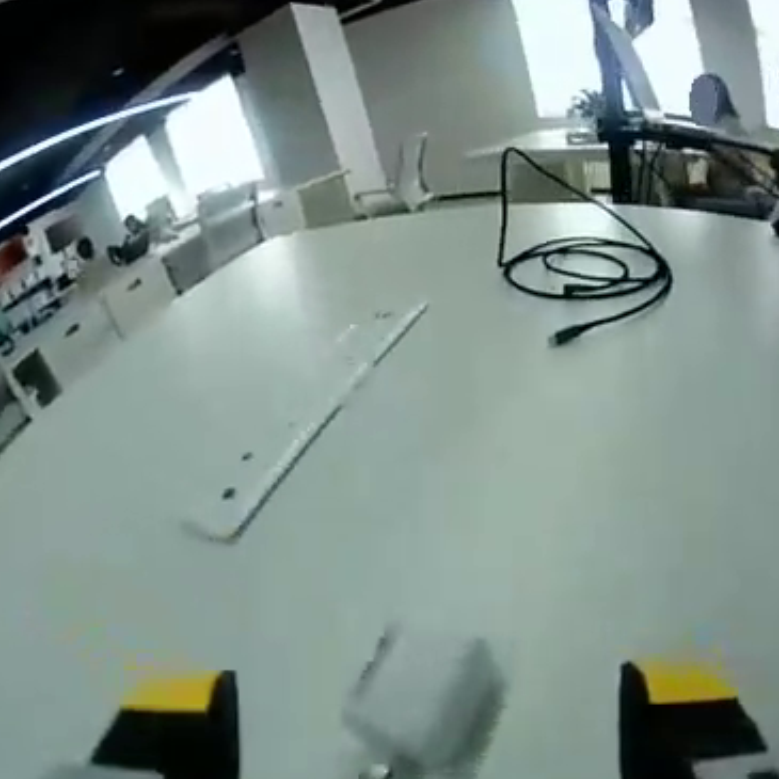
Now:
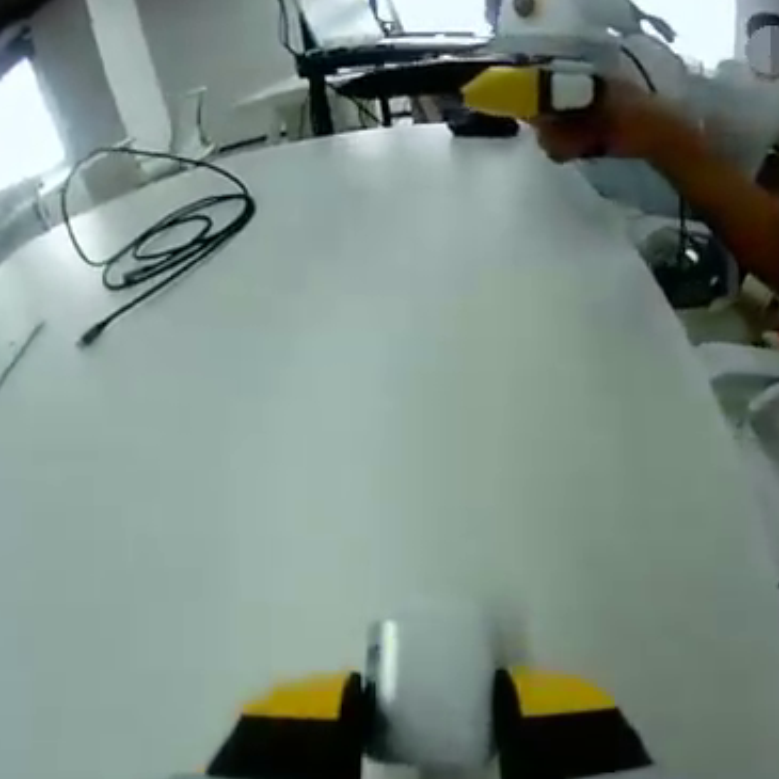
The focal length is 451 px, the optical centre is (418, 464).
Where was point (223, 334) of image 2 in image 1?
[749, 389]
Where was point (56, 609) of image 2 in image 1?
[688, 654]
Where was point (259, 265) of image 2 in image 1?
[730, 329]
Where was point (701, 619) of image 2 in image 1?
out of view
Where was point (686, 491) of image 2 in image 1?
out of view
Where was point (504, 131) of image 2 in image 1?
out of view
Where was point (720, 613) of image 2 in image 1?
out of view
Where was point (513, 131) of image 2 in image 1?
out of view
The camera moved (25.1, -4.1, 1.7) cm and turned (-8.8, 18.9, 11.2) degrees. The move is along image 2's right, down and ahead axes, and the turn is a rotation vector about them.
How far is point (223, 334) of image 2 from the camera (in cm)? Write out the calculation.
In image 1: (749, 389)
Lens distortion: too large to triangulate
Depth by eye ≈ 27.1 cm
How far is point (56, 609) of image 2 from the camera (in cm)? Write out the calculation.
In image 1: (688, 654)
Lens distortion: too large to triangulate
Depth by eye ≈ 16.6 cm
